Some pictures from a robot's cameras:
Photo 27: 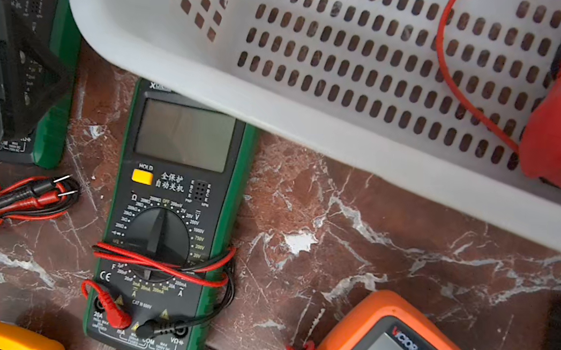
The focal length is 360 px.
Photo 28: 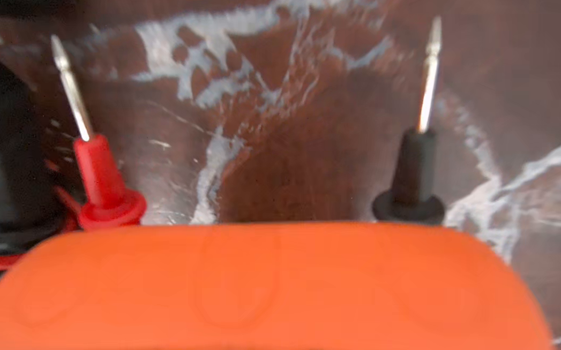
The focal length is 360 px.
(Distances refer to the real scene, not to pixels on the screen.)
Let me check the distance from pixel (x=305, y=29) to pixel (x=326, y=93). 0.7 inches
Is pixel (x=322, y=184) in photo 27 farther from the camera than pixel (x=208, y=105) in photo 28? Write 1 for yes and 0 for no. 1
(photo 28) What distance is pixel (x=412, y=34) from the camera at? 4.3 inches
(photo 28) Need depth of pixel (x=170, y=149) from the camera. 4.6 inches
